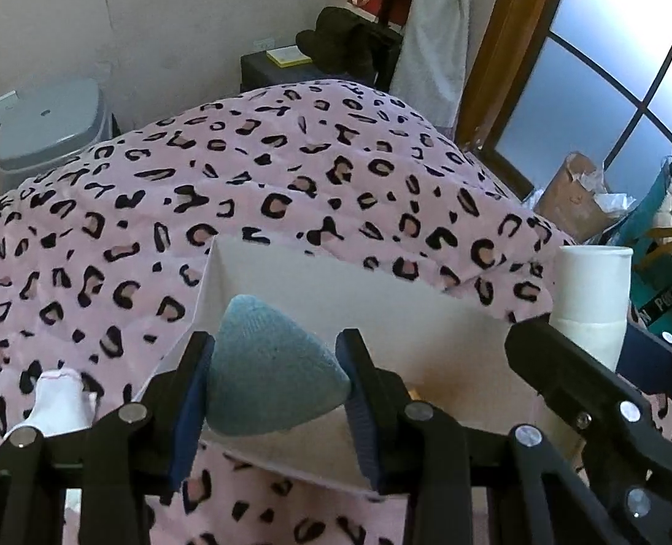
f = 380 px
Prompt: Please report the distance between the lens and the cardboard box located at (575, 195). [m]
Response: 0.871 m

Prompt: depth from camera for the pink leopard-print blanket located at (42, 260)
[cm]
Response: 34.4 cm

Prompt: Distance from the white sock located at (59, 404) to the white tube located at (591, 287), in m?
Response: 0.355 m

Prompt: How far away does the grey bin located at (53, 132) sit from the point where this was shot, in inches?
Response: 22.7 in

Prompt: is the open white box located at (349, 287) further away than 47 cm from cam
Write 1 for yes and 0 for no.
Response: 0

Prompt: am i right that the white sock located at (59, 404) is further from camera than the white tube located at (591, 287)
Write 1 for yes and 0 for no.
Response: 1

